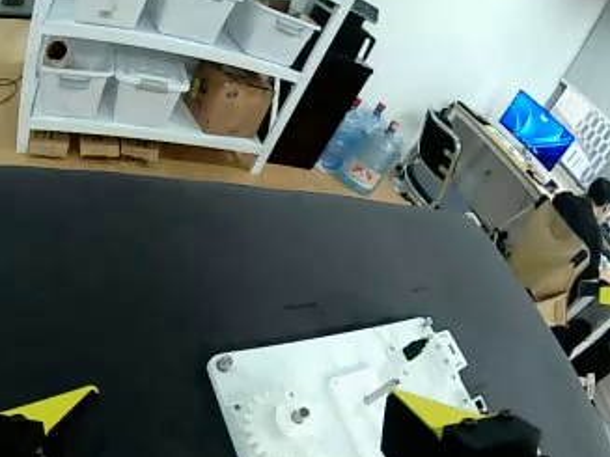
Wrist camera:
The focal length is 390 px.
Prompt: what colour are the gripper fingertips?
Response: yellow and black

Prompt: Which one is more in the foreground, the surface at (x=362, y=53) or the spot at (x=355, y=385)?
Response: spot at (x=355, y=385)

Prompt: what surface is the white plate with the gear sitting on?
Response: a black tabletop

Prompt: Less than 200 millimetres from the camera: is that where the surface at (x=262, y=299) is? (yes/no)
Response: no

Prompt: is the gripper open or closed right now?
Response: The gripper is open, with its two fingers spread well apart.

